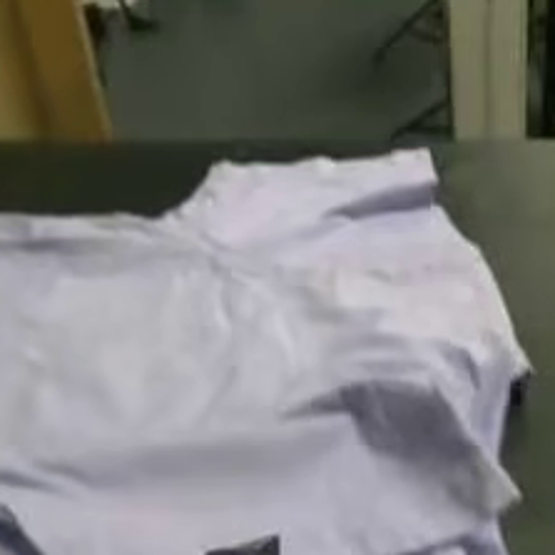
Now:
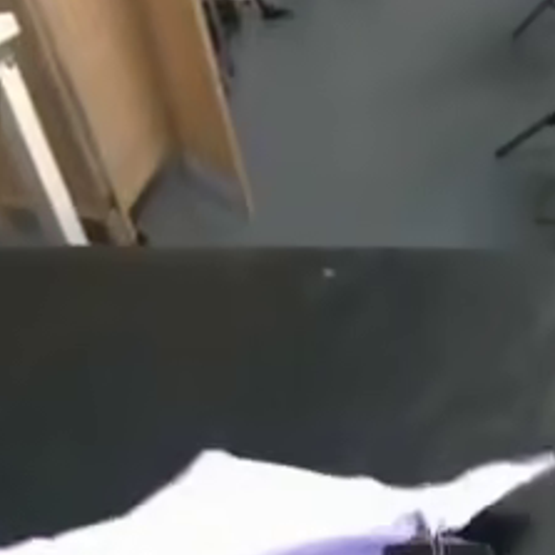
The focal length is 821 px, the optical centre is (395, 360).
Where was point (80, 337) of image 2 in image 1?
[47, 190]
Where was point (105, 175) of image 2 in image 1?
out of view
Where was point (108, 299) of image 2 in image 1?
[65, 168]
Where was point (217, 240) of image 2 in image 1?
hidden
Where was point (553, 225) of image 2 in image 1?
hidden
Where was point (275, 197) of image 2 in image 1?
hidden
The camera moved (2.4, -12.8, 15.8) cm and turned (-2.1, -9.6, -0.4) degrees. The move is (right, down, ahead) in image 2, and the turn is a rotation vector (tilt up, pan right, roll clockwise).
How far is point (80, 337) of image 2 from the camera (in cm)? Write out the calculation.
Match in image 1: (47, 190)
Lens distortion: small
Without the rotation = (47, 190) rotated by (2.1, 9.6, 0.4) degrees = (199, 167)
Disparity in y = 167 - 337 = -170 px
Pixels from centre = 167 - 360 = -193 px
Depth = (focal length * move down - pixels from centre * move ahead) / disparity = (821 * (-12.8) - (-193) * 15.8) / (-170) = (-10508.8 - (-3049.4)) / (-170) = -7459.4 / (-170) = 43.9 cm
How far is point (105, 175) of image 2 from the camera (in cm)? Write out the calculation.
Match in image 1: out of view, so can't triangulate
Depth by eye ≈ 202.0 cm
